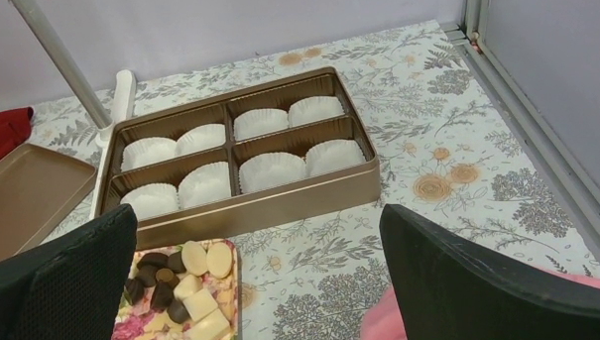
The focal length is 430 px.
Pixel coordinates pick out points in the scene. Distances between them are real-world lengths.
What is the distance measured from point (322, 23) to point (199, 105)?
276 millimetres

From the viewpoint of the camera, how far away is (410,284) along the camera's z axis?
12.6 centimetres

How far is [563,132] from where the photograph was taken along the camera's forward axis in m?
0.549

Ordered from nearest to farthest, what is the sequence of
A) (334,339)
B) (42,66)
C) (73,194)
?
(334,339) → (73,194) → (42,66)

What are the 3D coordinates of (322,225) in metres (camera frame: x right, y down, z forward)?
(0.024, 0.061, 0.476)

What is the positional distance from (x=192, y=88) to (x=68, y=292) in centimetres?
65.5

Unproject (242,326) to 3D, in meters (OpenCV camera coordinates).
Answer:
(-0.056, 0.149, 0.408)

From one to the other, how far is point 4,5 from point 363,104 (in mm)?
592

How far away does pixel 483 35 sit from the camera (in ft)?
2.347

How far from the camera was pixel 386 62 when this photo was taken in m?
0.669

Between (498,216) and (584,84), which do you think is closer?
(498,216)

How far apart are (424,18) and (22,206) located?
0.698 metres

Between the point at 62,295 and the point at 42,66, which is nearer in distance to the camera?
the point at 62,295

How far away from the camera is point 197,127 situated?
0.601 meters

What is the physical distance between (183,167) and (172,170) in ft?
0.053

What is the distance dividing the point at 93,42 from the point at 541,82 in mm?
689

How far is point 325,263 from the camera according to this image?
0.443 metres

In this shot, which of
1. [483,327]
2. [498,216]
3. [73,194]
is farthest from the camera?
[73,194]

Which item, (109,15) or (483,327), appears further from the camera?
(109,15)

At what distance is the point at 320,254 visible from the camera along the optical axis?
1.479ft

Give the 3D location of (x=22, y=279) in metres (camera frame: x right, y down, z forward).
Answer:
(-0.053, 0.021, 0.077)

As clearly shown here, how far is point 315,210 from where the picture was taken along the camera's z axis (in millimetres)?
480

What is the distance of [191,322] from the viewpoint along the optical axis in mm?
412
